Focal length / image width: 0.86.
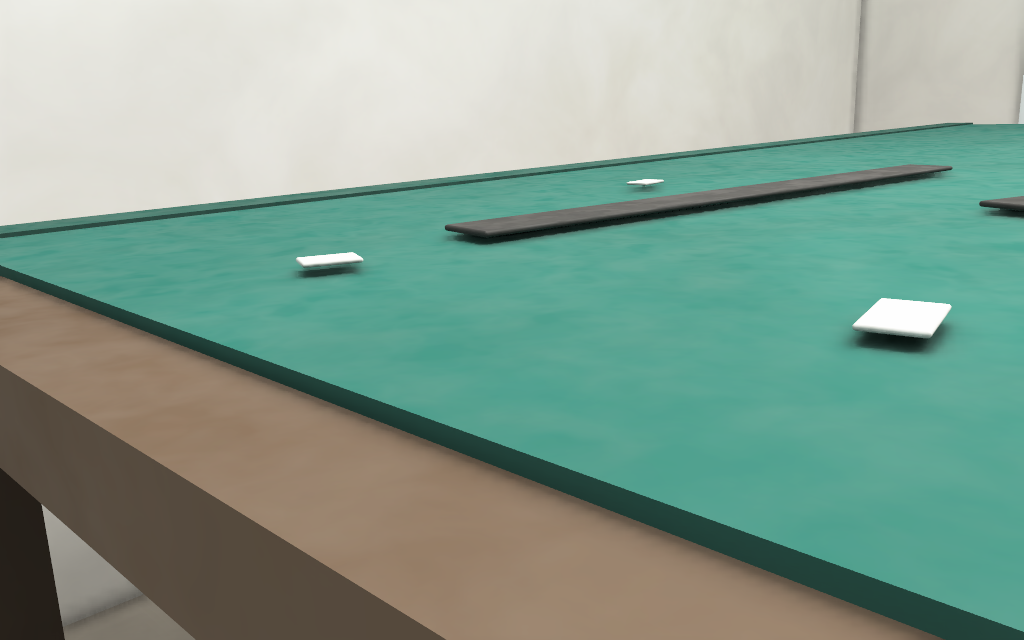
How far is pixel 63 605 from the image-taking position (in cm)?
147.4

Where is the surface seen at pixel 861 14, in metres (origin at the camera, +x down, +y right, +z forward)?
(-1.078, 1.233, 3.133)

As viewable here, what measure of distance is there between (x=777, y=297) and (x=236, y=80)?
1.319 metres

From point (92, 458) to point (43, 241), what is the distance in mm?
473

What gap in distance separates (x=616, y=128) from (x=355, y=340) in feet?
6.521

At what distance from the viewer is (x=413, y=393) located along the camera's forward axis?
0.322m

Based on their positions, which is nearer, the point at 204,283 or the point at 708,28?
the point at 204,283

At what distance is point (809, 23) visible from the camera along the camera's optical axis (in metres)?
2.896

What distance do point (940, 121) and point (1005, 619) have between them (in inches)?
127.23

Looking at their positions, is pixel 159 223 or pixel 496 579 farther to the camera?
pixel 159 223

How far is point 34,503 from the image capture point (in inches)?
31.40

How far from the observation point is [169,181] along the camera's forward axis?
149.1 centimetres

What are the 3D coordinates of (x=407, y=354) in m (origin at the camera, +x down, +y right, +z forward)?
(0.014, -0.044, 0.372)

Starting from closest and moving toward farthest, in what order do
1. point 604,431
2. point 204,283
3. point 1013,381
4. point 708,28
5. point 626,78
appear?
point 604,431, point 1013,381, point 204,283, point 626,78, point 708,28

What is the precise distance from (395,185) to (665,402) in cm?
82.5

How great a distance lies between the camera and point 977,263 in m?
0.523

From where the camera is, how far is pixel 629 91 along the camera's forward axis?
2.304 metres

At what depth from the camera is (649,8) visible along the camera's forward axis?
7.578 ft

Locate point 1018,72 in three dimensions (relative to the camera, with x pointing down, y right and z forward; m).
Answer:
(-0.786, 1.609, 2.821)

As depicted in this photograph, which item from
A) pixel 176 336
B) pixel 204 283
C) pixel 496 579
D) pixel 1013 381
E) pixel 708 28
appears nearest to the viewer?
pixel 496 579

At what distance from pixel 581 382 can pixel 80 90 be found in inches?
51.49

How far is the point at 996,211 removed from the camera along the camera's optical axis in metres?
0.733

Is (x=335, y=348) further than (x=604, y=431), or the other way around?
(x=335, y=348)
